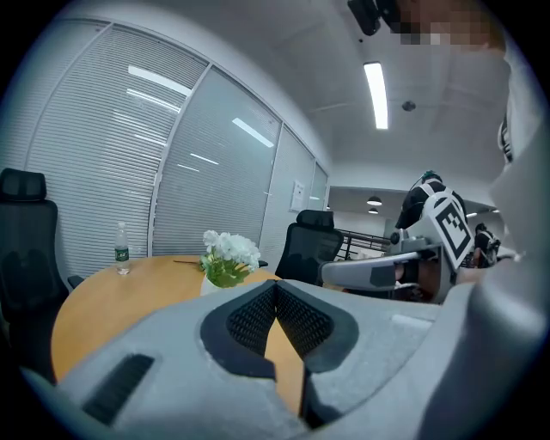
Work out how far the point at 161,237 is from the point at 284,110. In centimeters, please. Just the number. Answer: 199.8
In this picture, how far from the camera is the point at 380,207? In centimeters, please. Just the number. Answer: 363.4
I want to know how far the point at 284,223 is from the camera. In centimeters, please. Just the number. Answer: 184.1
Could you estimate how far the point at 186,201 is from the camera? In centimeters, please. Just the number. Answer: 84.2
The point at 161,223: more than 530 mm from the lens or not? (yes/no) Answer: yes
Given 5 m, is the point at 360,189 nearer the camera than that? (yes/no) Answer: yes
